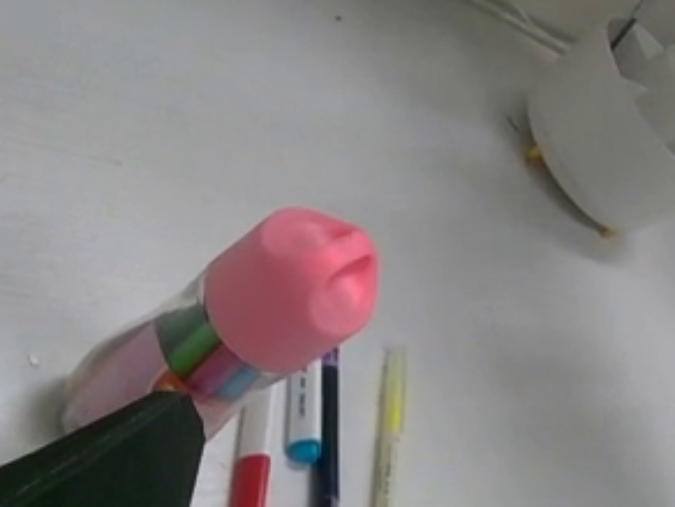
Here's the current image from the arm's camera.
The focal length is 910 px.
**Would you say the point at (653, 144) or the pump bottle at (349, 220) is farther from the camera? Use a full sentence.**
No pump bottle in view, so I can't say.

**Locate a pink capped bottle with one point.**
(280, 304)

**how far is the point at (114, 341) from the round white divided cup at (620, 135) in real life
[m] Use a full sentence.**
Measured point to point, the round white divided cup at (620, 135) and the point at (114, 341) are 0.41 m apart.

